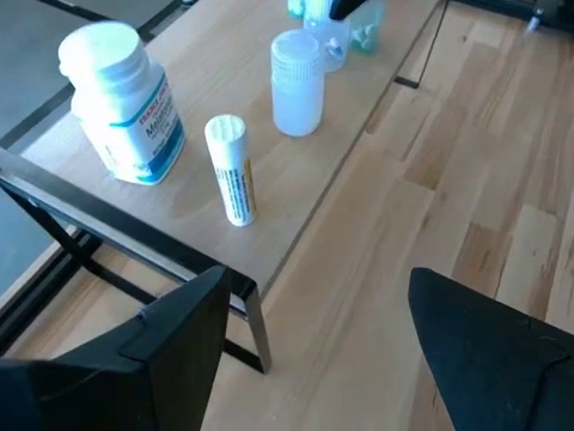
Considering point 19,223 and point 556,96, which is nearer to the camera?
point 556,96

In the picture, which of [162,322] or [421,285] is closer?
[162,322]

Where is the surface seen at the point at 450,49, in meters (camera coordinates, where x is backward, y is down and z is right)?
(-0.542, -0.234, 0.231)

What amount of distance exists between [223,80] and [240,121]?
0.141 meters

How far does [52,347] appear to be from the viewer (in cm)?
33.7

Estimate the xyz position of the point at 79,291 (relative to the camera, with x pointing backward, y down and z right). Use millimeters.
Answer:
(-365, 72, -196)

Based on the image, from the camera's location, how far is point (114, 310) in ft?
1.165

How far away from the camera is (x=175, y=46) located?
0.319 meters

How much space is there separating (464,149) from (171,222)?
1.179 feet

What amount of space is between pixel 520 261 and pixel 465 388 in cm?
35.0

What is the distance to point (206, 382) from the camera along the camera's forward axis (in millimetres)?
85

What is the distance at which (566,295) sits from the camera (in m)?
0.354

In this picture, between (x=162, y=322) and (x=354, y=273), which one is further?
(x=354, y=273)

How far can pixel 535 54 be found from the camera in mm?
534

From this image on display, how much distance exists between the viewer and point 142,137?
21.3cm

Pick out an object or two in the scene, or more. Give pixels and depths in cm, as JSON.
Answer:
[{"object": "thin white tube bottle", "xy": [230, 168], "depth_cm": 18.1}]

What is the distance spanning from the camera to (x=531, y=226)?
39.2cm
